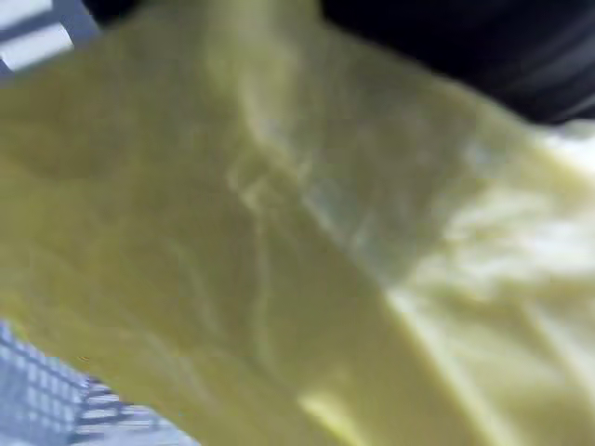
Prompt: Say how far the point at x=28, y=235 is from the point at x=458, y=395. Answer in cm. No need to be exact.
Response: I get 21 cm.

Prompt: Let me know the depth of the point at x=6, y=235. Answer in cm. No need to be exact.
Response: Maybe 13 cm.

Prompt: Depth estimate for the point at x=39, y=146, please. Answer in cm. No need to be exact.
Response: I'd say 13 cm.

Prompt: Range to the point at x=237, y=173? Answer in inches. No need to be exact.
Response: The depth is 5 in.

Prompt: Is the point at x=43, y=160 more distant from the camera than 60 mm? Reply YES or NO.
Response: YES

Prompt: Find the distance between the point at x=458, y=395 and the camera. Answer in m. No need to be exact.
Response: It's about 0.13 m away.

